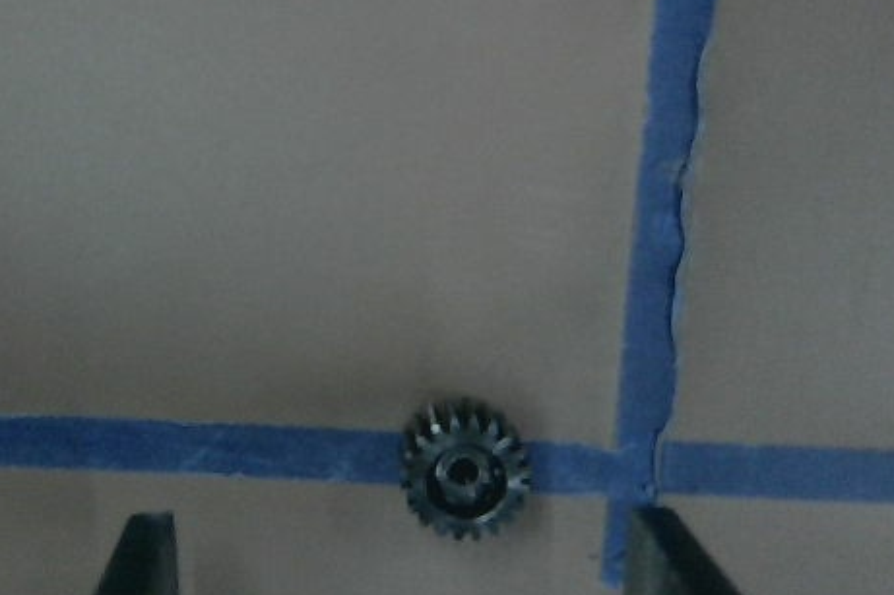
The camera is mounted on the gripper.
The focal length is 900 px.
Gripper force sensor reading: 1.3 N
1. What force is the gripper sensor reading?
The gripper force sensor reads 1.3 N.
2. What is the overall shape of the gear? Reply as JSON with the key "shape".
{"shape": "round"}
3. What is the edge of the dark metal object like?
Toothed all the way around
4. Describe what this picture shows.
A dark metal gear rests on a strip of blue tape on a plain brownish-grey surface, with another strip of tape crossing it and two dark gripper fingertips at the bottom edge.
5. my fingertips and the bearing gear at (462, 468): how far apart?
approx. 1.8 centimetres
